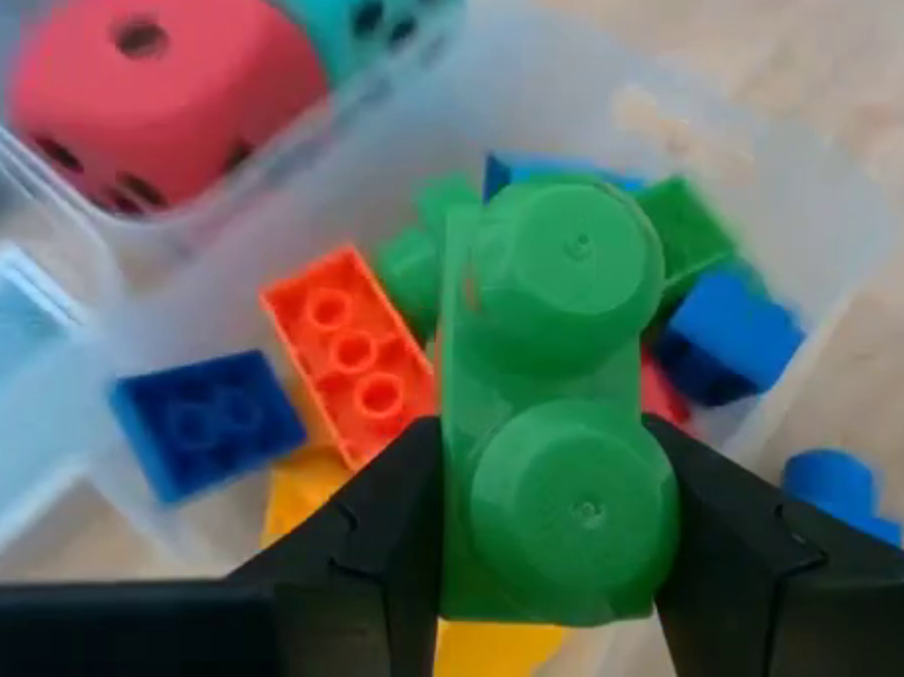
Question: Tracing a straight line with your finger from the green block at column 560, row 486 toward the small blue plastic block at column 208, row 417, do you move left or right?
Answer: left

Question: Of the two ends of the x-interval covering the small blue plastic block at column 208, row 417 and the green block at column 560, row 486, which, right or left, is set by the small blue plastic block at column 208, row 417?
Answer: left

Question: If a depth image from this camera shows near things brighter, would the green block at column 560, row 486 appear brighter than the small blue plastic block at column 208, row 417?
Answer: yes

